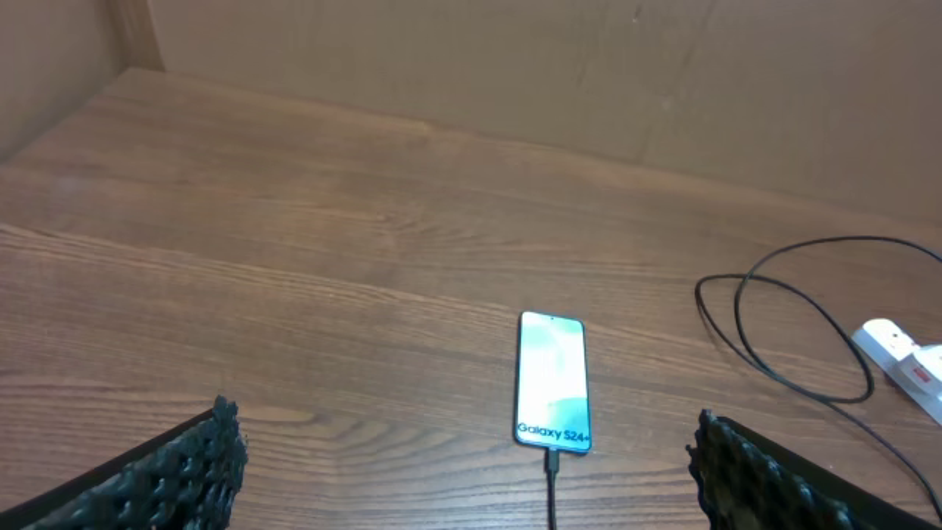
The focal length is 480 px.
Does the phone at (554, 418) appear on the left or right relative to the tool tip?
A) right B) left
A
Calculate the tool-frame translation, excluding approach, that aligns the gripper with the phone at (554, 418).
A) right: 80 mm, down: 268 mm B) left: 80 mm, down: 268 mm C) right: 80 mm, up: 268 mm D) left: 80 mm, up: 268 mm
A
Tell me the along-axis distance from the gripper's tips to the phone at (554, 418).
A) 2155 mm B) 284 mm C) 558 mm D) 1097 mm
B
